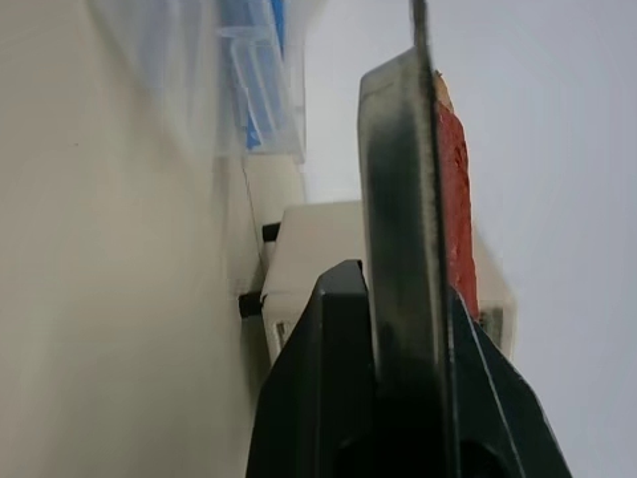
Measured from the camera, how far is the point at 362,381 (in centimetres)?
6.3

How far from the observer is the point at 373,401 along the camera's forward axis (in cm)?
6.2

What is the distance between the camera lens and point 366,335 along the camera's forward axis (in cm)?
6.9

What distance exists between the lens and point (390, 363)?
2.38 inches

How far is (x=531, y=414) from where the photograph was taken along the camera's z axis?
6.3cm

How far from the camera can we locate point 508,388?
0.065 m

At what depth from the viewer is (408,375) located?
0.059m

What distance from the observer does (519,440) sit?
0.060 metres

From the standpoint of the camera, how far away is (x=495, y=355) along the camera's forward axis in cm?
6.9
